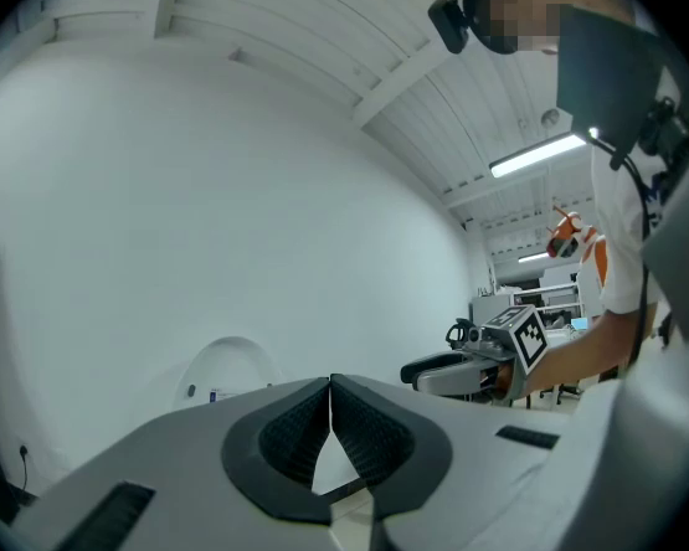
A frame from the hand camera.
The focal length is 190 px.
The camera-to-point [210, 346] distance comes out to 0.5 m.
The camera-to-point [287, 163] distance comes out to 0.9 m.
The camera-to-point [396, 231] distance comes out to 1.4 m.
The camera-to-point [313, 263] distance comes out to 0.9 m.
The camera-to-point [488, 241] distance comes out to 3.4 m.
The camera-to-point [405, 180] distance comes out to 1.7 m.
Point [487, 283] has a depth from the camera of 2.5 m.
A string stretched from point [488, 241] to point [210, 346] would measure 4.6 m.
